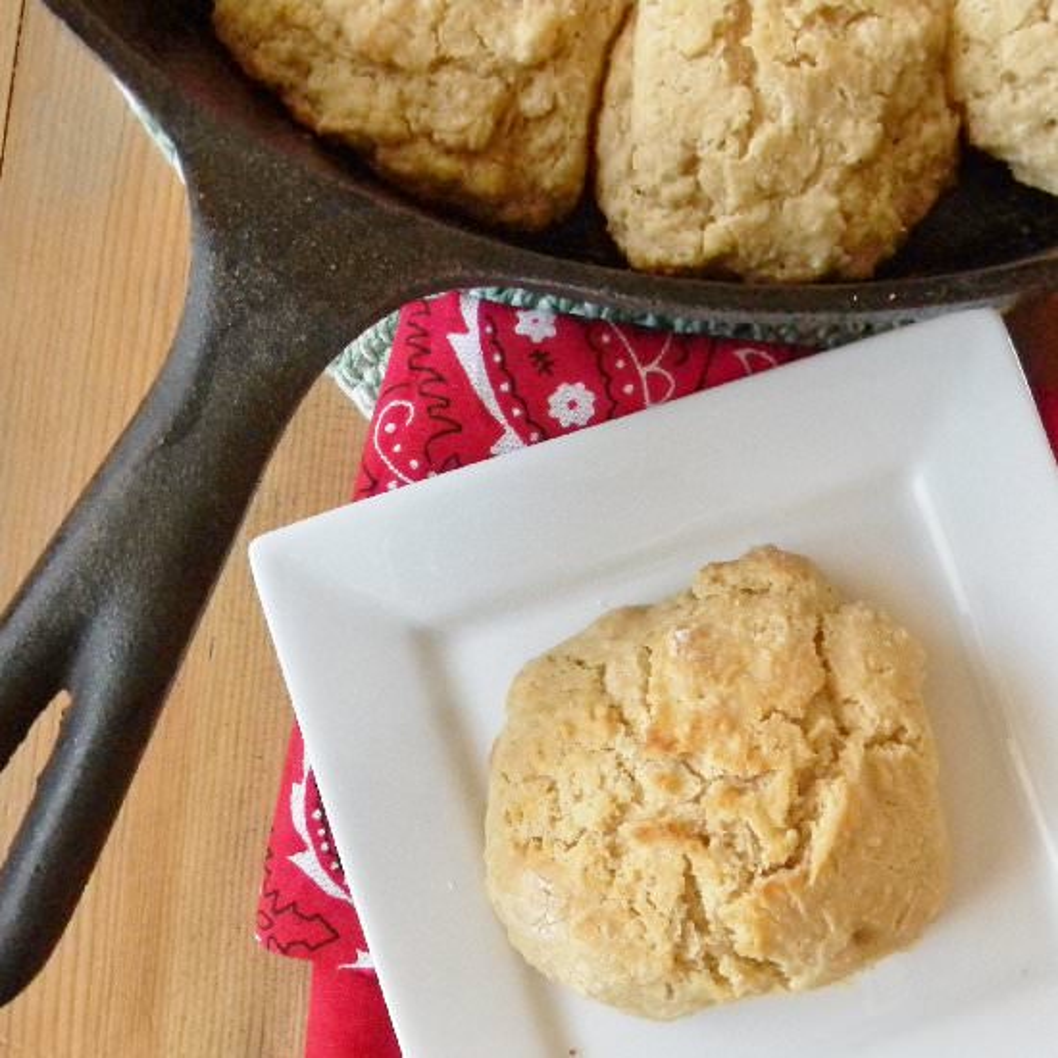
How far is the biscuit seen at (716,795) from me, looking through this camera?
38.8 centimetres.
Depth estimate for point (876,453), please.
41.0 centimetres.
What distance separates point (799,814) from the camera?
38.9 centimetres.
